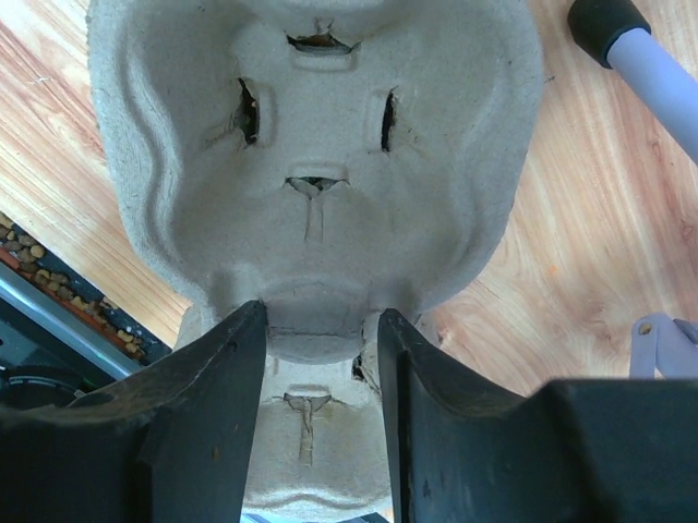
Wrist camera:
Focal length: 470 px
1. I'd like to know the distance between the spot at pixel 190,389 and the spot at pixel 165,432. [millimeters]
18 millimeters
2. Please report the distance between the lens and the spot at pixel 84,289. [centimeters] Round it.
26 centimeters
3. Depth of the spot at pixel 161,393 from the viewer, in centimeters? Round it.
8 centimeters
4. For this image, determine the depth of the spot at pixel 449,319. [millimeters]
255 millimeters
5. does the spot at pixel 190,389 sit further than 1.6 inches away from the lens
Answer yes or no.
Yes
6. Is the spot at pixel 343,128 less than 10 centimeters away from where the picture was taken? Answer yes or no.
No
